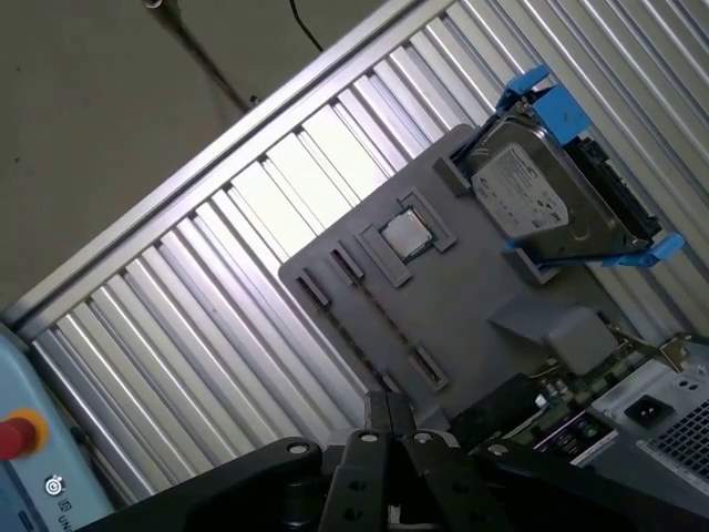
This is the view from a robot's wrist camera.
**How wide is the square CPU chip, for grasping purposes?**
Just about 3.4 cm.

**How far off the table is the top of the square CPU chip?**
It reaches 1.6 cm.

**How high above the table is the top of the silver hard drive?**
Its top is 15.3 cm up.

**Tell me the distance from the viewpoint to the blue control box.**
Maybe 34.3 cm.

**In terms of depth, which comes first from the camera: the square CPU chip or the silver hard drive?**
That's the silver hard drive.

